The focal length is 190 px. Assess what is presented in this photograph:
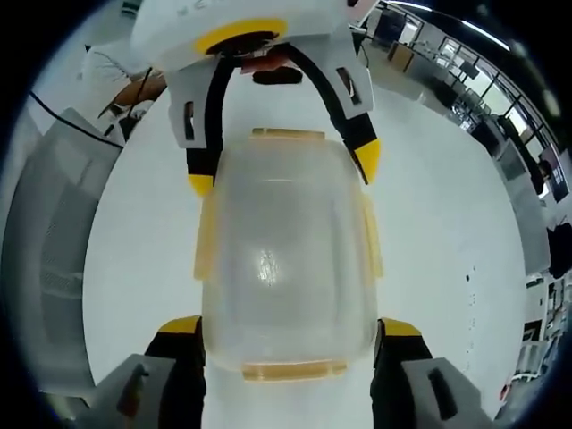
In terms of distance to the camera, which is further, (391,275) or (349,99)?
(391,275)

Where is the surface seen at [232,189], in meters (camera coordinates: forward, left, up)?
(0.135, 0.041, 0.029)

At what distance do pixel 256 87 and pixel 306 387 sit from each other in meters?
0.466

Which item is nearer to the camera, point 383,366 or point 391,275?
point 383,366

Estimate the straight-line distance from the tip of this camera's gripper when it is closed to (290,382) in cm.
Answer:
9.4

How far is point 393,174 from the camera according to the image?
0.235 metres

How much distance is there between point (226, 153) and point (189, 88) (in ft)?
0.225

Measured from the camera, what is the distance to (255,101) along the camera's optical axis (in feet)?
0.875

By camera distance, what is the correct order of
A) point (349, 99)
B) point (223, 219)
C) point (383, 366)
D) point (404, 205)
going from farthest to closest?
point (404, 205) → point (223, 219) → point (349, 99) → point (383, 366)

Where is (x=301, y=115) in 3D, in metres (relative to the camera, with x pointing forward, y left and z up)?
(0.259, -0.023, 0.179)

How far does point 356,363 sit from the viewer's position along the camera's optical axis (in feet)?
0.487

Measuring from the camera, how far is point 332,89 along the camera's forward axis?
0.077m

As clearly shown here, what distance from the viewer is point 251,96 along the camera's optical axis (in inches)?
10.70

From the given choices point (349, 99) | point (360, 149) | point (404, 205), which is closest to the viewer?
point (349, 99)

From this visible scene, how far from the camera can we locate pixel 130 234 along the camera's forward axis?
0.172m

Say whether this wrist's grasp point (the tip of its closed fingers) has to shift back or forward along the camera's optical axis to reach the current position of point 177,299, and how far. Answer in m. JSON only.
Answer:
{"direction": "forward", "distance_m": 0.028}

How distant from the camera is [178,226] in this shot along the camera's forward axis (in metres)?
0.182

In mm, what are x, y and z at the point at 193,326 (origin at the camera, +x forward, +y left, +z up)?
(83, 51, -53)

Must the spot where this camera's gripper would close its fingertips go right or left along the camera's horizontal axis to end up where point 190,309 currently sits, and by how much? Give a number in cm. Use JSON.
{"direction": "left", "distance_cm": 10.5}

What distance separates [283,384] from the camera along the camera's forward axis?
0.137 metres

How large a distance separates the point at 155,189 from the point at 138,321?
0.529 ft

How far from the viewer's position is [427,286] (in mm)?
183

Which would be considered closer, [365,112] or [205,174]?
[365,112]

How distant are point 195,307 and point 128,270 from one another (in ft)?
0.327

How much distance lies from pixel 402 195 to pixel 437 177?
4.90 inches

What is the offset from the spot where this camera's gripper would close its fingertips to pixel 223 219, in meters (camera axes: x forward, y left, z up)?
(0.002, 0.057, 0.062)

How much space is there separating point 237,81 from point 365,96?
35.2 centimetres
